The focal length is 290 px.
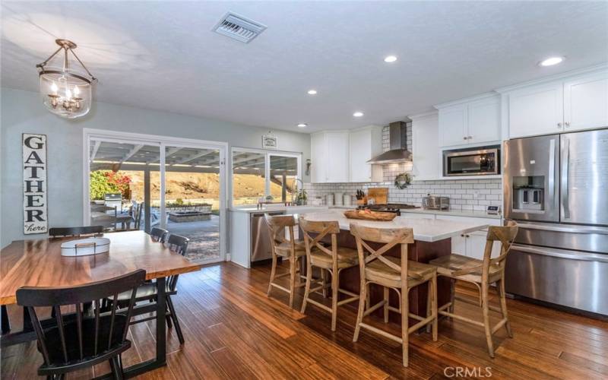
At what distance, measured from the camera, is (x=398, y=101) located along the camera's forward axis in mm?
3973

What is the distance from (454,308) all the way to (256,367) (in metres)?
2.02

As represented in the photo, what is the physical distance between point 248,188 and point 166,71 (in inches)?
115

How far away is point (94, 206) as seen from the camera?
159 inches

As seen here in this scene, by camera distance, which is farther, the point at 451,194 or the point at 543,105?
the point at 451,194

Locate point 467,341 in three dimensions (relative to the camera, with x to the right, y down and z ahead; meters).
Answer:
(1.35, 1.25, 2.37)

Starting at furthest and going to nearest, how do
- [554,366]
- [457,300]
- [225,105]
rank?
[225,105], [457,300], [554,366]

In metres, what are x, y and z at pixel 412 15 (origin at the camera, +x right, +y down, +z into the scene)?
(0.76, -1.22, 2.02)

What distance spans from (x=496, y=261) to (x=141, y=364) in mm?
2693

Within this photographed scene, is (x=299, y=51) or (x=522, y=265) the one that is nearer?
(x=299, y=51)

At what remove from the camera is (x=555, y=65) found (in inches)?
112

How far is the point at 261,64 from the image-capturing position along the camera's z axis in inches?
110

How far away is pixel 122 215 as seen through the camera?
4.30 metres

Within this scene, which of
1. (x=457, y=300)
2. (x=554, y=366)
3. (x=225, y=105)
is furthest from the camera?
(x=225, y=105)

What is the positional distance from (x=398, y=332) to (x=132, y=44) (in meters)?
3.30

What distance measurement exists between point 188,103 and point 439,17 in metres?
3.24

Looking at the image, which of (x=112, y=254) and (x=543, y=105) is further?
(x=543, y=105)

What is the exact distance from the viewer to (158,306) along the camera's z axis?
193cm

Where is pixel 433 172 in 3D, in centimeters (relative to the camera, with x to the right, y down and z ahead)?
(204, -28, 454)

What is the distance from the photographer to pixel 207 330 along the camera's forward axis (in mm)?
2598

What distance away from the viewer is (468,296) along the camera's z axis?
3.31 meters

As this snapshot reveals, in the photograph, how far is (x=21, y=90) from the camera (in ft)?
11.4

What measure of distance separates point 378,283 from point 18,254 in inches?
107
